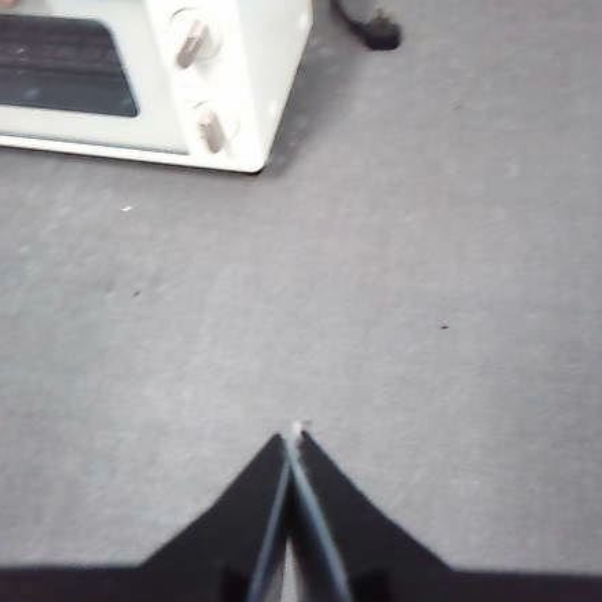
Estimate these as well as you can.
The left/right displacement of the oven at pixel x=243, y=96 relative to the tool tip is 3.7 centimeters to the left.
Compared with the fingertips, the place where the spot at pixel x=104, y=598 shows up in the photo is lower.
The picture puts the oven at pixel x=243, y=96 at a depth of 46.3 centimeters.
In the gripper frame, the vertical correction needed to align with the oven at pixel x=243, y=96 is 6.6 centimeters up.
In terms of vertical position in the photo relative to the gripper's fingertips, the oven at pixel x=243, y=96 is further up.
